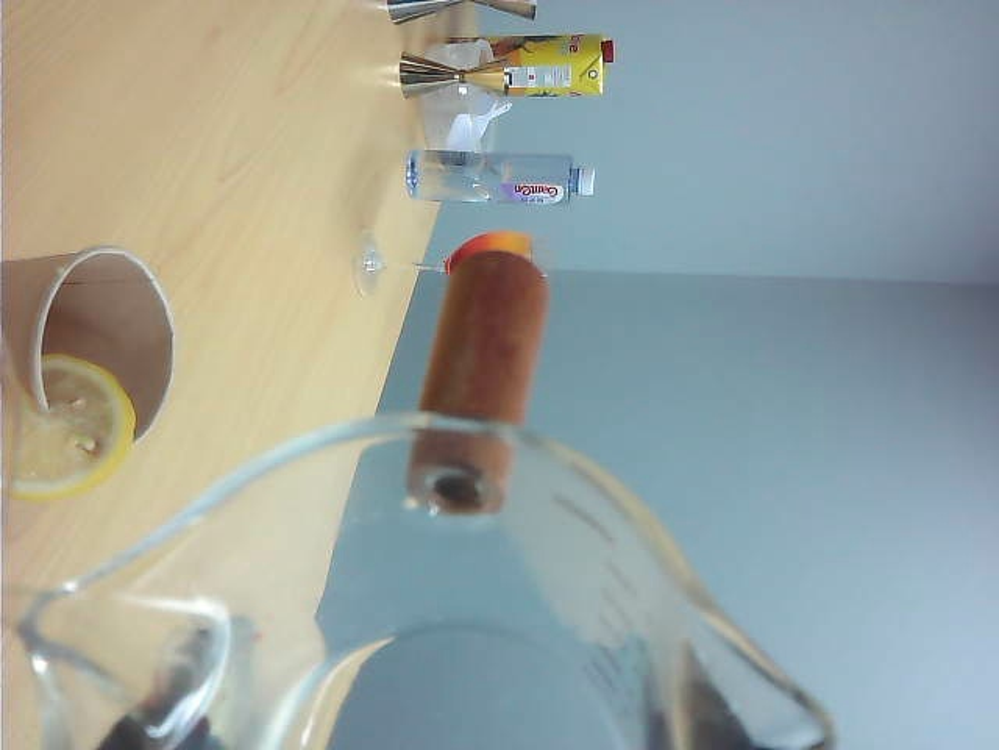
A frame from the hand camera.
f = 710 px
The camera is 10.9 inches above the table.
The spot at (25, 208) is 0.0 inches above the table.
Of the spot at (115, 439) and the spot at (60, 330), the spot at (115, 439) is higher.
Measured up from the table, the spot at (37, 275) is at 3.3 inches.
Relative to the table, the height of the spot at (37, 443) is 3.7 inches.
